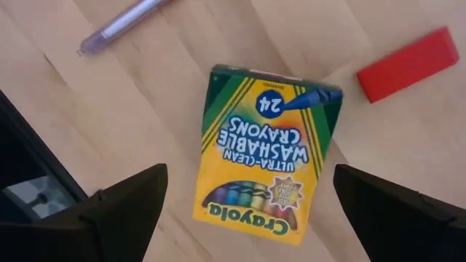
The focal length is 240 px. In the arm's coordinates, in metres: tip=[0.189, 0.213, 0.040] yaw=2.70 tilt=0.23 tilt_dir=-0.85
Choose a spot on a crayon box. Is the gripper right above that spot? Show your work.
Crayon box: pixel (269, 154)
Spot straight below the gripper: (259, 152)
Error right in the image ≈ 0.006 m
Error up in the image ≈ -0.001 m
Image right, in the arm's axes = (cos(yaw), sin(yaw)) = (cos(2.70), sin(2.70)) = (-0.904, 0.427)
Image up, in the arm's axes = (-sin(yaw), cos(yaw)) = (-0.427, -0.904)
Move = error right * image right + error up * image up = 0.006 * (-0.904, 0.427) + (-0.001) * (-0.427, -0.904) = (-0.005, 0.003) m
Goal = tip + move = (0.189, 0.213) + (-0.005, 0.003) = (0.184, 0.216) m
Distance to move = sqrt((-0.005)^2 + 0.003^2) = 0.006 m
Lined up (within 0.02 m)? 0.006 < 0.02, so yes
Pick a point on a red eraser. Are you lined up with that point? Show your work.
Red eraser: pixel (408, 65)
Spot straight below the gripper: (259, 152)
Error right in the image ≈ 0.076 m
Error up in the image ≈ 0.049 m
Image right, in the arm's axes = (cos(yaw), sin(yaw)) = (cos(2.70), sin(2.70)) = (-0.904, 0.427)
Image up, in the arm's axes = (-sin(yaw), cos(yaw)) = (-0.427, -0.904)
Move = error right * image right + error up * image up = 0.076 * (-0.904, 0.427) + 0.049 * (-0.427, -0.904) = (-0.090, -0.012) m
Goal = tip + move = (0.189, 0.213) + (-0.090, -0.012) = (0.099, 0.201) m
Distance to move = sqrt((-0.090)^2 + (-0.012)^2) = 0.091 m
Lined up (within 0.02 m)? 0.091 >= 0.02, so no
